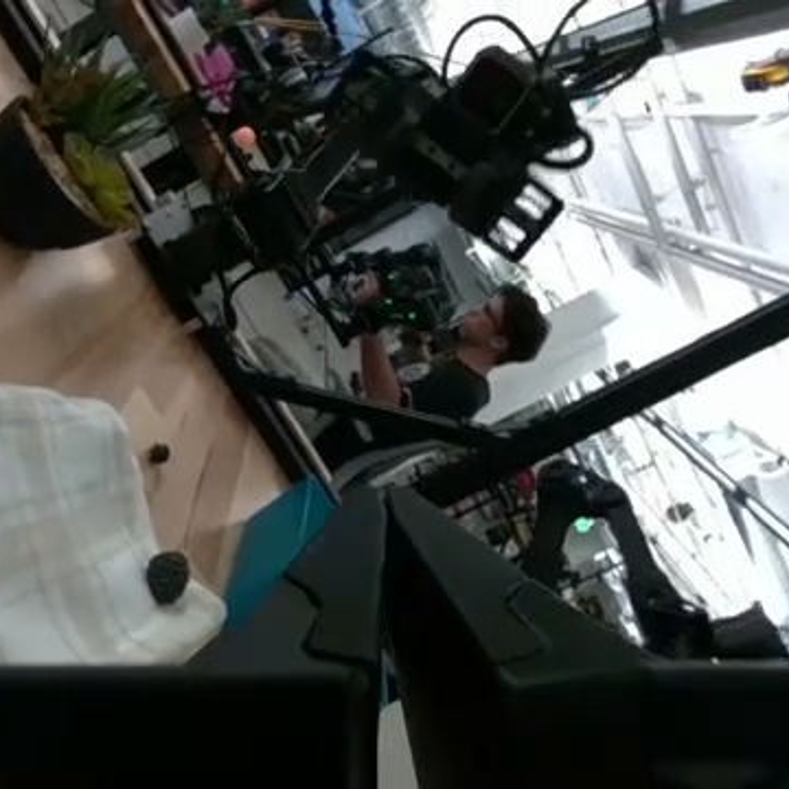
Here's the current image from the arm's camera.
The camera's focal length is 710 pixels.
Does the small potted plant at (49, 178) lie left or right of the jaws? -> left
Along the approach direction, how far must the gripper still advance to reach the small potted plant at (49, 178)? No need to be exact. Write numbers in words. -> thirty-seven centimetres
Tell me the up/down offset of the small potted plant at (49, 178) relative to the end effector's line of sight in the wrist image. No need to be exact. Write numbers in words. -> four centimetres up
